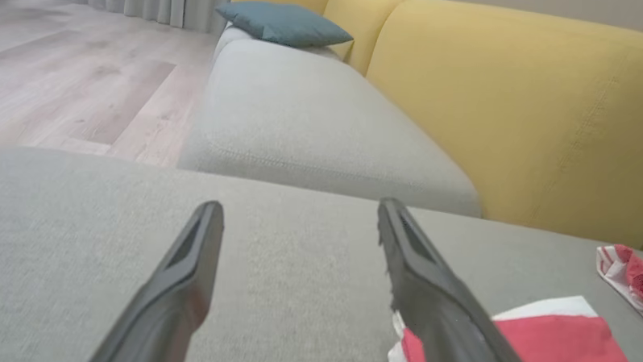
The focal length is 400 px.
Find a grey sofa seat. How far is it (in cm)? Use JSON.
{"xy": [300, 126], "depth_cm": 72.5}
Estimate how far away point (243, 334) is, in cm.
26.1
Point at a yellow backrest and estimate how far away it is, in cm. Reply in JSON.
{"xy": [568, 106], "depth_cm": 64.8}
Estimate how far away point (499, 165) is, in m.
0.770
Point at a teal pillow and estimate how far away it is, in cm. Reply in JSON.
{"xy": [282, 24], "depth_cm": 163.7}
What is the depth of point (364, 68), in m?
1.699
